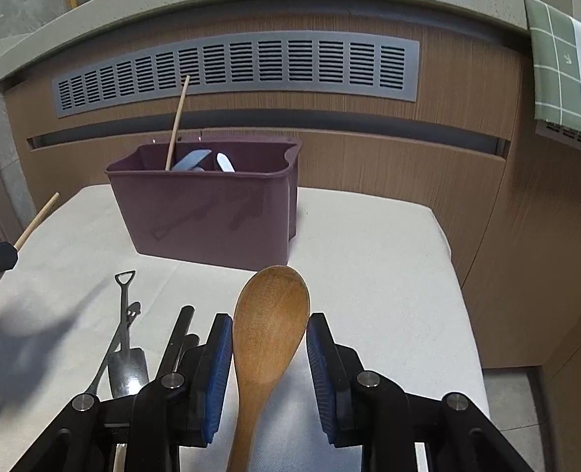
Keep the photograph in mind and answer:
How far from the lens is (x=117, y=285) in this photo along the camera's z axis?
27.1 cm

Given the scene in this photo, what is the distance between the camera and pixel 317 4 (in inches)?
11.26

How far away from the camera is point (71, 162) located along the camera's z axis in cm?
46.5

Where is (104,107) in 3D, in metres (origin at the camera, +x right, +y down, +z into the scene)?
(-0.299, -0.215, 0.395)

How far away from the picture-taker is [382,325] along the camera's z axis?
23.7 cm

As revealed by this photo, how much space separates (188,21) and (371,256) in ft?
1.236

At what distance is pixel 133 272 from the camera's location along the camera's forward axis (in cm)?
28.8

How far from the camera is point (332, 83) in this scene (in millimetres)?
341

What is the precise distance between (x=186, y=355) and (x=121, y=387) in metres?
0.146

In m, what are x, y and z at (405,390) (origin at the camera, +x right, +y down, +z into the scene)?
(0.085, 0.109, 0.186)

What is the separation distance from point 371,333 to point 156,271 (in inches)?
8.59

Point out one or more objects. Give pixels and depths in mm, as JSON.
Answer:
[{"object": "wooden rice spoon", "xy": [267, 329], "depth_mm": 125}]

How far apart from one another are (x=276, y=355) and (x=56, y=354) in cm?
22.2

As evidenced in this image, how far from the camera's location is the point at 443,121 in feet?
1.108

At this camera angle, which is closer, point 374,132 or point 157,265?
point 157,265

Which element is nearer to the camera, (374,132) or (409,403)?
(409,403)

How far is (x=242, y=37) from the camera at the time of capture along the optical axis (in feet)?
1.052

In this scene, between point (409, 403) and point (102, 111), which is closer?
point (409, 403)
